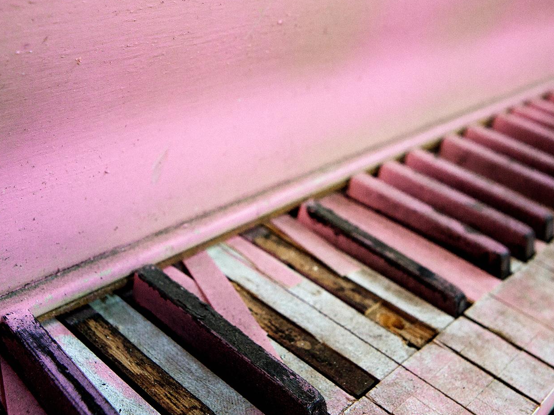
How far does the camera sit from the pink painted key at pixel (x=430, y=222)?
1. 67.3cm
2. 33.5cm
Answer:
2.
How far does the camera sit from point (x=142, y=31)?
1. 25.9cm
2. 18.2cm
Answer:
1.
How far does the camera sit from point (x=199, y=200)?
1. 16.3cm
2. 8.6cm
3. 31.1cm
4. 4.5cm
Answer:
3.
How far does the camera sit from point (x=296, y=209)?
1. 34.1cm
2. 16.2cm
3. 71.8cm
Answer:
1.
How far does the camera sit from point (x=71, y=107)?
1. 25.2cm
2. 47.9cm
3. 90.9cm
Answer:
1.
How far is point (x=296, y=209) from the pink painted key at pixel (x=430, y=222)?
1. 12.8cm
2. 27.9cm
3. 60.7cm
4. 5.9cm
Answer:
4.
